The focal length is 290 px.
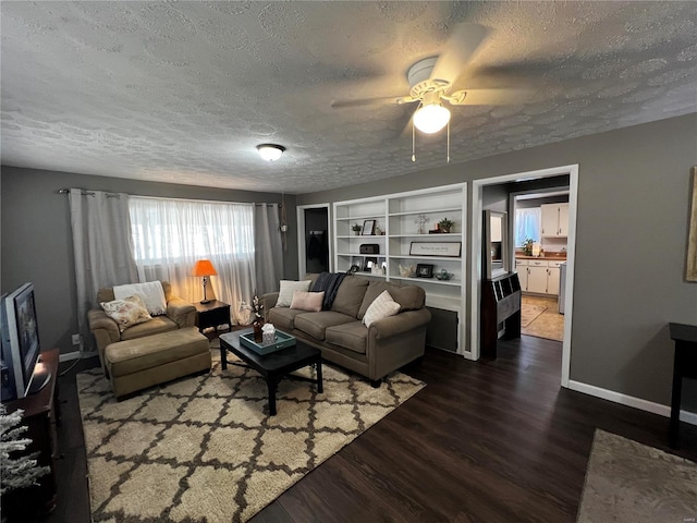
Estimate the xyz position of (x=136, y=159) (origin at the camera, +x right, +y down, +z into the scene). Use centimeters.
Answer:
(-227, -109, 314)

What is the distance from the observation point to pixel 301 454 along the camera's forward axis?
2051mm

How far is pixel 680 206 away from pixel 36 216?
21.0 feet

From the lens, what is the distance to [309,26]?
1.22 m

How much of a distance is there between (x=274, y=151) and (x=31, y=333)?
231 cm

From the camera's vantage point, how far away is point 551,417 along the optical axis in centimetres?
245

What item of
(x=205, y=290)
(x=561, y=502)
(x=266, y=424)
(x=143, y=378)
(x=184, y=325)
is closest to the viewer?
(x=561, y=502)

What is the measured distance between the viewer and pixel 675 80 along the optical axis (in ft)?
5.59

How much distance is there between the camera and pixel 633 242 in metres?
2.50

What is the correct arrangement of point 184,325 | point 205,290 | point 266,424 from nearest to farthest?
point 266,424
point 184,325
point 205,290

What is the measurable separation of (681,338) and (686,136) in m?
1.52

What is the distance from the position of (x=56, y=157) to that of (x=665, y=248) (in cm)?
566

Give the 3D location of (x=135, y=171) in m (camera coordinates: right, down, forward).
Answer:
(-2.67, -1.13, 3.68)

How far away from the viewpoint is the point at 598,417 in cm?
243

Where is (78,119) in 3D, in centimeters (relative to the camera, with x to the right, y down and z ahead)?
(-192, -101, 210)

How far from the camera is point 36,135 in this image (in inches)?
93.8

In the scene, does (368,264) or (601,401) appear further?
(368,264)

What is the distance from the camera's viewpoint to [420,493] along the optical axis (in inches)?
69.4

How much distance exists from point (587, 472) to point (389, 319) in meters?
1.75

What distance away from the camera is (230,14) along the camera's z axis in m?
1.15

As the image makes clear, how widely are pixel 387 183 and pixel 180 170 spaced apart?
9.18 ft

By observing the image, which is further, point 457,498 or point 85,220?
point 85,220

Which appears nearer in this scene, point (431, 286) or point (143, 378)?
point (143, 378)
